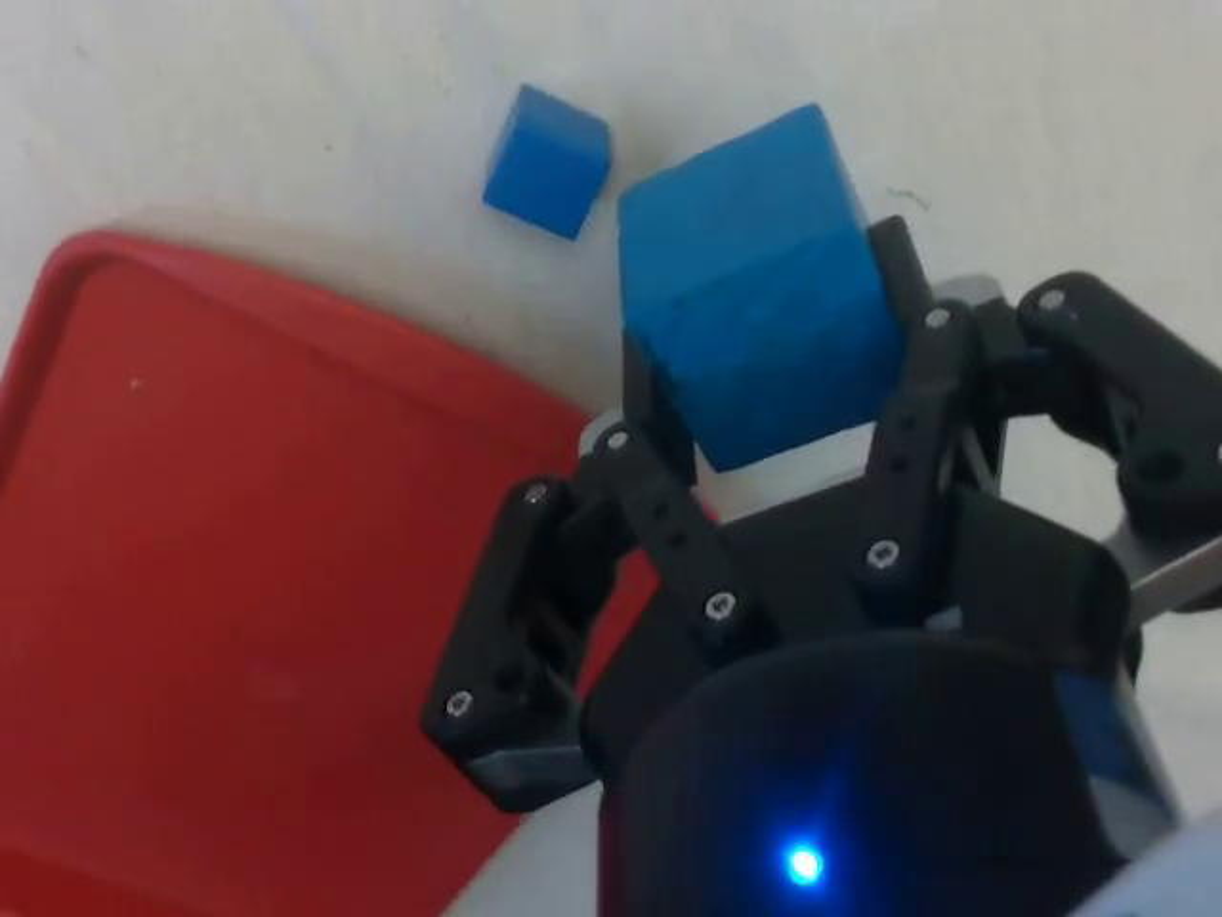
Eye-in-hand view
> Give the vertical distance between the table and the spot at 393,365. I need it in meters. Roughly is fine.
0.03 meters.
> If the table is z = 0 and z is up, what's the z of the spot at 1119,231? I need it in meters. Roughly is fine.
0.00 meters.
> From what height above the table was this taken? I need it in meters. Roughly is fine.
0.35 meters.
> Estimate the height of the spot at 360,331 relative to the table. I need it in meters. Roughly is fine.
0.03 meters.
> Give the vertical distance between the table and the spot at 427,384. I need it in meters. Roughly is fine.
0.03 meters.
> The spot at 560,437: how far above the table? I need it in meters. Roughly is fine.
0.03 meters.
